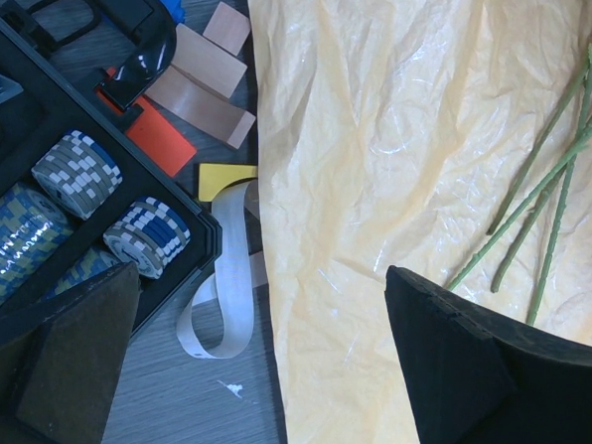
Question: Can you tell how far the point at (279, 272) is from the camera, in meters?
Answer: approx. 0.293 m

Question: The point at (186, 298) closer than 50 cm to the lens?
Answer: yes

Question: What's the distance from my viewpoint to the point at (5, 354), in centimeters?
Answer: approx. 7.1 cm

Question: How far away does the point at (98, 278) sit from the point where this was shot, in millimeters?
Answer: approx. 121 mm

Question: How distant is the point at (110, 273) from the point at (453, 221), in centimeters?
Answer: approx. 29.0 cm

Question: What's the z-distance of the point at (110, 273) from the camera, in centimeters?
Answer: approx. 12.5 cm

